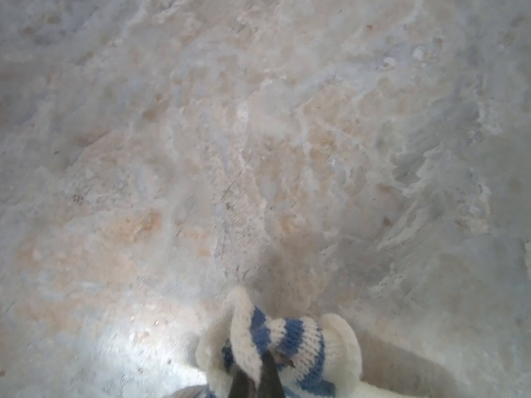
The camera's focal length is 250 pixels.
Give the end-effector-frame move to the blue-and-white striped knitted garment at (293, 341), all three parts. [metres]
right: 0.019, up: 0.001, forward: 0.009
